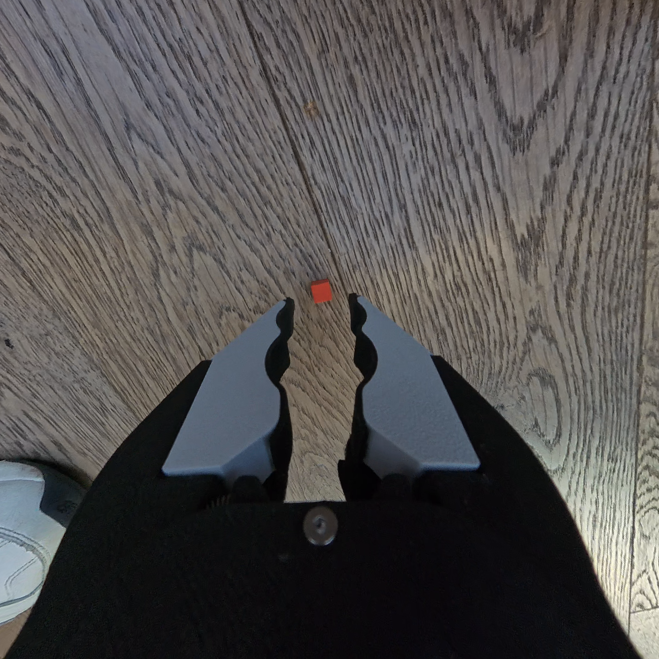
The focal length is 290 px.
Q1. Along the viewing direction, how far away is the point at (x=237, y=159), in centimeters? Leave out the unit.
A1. 14.1

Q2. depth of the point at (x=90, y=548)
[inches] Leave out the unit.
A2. 2.0

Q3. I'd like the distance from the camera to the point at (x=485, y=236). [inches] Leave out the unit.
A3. 6.3

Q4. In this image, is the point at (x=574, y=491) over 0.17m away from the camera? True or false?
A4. True.

